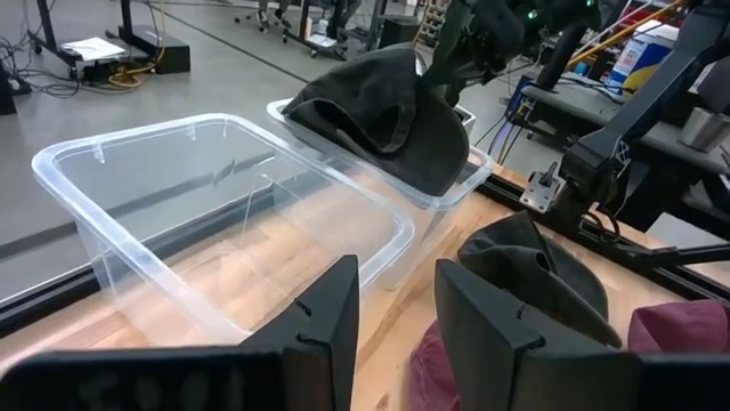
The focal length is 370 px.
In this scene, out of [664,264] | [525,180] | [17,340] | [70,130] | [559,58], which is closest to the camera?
[17,340]

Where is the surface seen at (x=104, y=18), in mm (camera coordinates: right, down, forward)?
(-2407, -1733, 3332)

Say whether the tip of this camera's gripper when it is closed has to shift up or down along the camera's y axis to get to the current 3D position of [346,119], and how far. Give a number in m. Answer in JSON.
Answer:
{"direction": "up", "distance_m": 0.119}

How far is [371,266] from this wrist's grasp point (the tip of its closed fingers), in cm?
15.8

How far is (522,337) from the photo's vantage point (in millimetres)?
63

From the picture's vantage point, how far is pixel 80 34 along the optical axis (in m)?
2.912

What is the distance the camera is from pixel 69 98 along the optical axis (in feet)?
8.118

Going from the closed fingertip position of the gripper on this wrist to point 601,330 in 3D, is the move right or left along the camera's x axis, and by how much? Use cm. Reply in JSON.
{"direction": "right", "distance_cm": 25.7}

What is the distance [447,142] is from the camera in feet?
1.369

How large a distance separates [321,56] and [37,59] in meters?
2.620

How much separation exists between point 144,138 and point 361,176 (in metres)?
0.207

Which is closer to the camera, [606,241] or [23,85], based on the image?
[606,241]

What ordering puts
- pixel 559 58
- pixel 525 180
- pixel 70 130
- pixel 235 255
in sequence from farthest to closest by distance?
pixel 70 130 → pixel 559 58 → pixel 525 180 → pixel 235 255

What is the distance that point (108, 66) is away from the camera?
2818 mm

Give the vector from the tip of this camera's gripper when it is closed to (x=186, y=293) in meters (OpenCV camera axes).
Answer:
(-0.127, 0.036, 0.127)

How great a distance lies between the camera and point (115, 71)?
2.869 metres

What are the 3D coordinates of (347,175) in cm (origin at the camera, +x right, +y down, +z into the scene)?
(-2.2, -3.6, 39.9)

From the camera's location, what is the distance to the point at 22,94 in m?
2.354

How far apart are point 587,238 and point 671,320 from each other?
0.747 feet

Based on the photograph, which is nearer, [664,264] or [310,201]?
[310,201]

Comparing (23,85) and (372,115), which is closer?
(372,115)

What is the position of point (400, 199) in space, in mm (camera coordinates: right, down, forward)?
(33, -10, 377)

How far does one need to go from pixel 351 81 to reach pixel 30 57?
345.7 centimetres

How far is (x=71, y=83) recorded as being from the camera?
2645mm

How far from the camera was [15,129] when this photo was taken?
80.30 inches

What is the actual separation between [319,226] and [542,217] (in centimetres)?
45.6

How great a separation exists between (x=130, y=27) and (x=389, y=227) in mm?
3655
